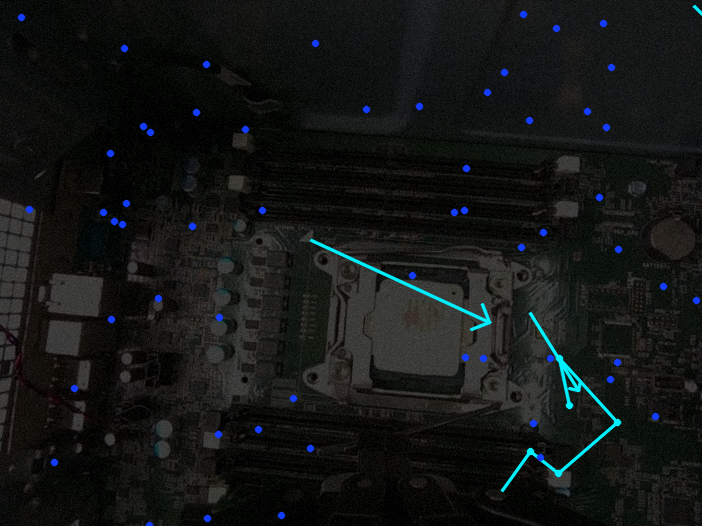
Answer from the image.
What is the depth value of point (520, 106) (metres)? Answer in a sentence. It's roughly 0.176 metres from the lens.
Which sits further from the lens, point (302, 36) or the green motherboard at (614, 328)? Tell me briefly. Farther: the green motherboard at (614, 328)
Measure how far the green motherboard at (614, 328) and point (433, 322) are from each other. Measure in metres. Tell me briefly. 0.086 metres or so.
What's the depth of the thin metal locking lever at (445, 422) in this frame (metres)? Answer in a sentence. Its depth is about 0.196 metres.
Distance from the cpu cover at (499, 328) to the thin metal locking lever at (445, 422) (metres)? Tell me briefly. About 0.049 metres, straight-line.
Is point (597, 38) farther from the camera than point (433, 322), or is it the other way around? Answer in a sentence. Point (433, 322) is the more distant one.
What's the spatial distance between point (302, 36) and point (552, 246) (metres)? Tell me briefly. roughly 0.144 metres
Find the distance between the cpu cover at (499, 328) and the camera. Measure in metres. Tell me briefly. 0.196 metres.
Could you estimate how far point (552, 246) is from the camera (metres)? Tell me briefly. Depth: 0.205 metres.
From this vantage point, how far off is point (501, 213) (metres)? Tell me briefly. Close to 0.203 metres.
